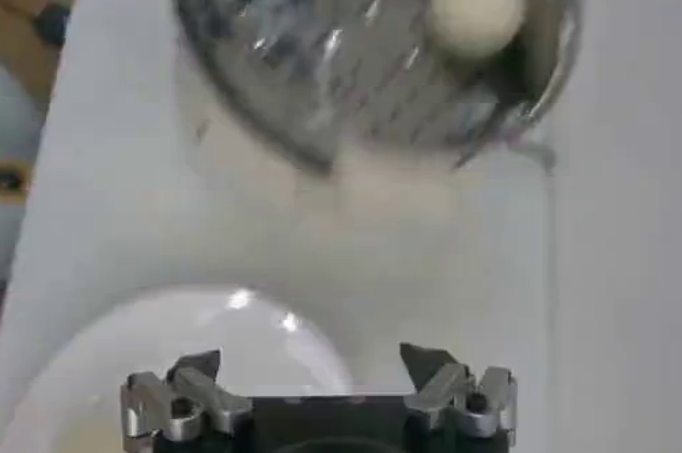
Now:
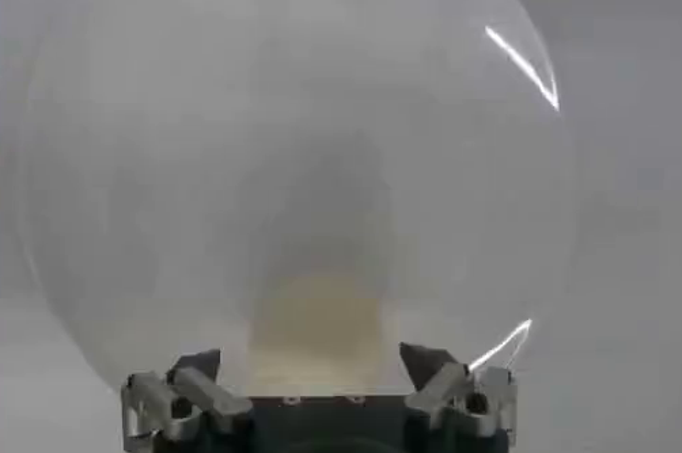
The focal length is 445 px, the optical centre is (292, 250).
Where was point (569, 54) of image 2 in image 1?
[372, 361]
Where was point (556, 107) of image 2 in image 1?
hidden
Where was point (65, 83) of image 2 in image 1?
[37, 407]
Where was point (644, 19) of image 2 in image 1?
[419, 337]
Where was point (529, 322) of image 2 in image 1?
out of view
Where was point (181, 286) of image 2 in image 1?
out of view
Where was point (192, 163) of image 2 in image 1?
[115, 450]
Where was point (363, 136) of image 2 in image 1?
hidden
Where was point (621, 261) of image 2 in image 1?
out of view
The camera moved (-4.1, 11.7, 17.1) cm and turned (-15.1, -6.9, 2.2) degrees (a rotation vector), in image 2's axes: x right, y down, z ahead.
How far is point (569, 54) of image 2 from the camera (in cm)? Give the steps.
Same point in image 1: (372, 361)
Lens distortion: small
Corrected for the turn = (372, 361) rotated by (15.1, 6.9, -2.2) degrees = (428, 239)
Disparity in y = 239 - 54 = 185 px
Pixels from centre = 239 - 250 = -11 px
Depth = (focal length × move down - pixels from centre × move ahead) / disparity = (445 × 11.7 - (-11) × 17.1) / 185 = (5206.5 - (-188.1)) / 185 = 5394.6 / 185 = 29.2 cm
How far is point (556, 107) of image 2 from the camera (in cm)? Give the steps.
Same point in image 1: hidden, so can't triangulate
Depth ≈ 26.4 cm
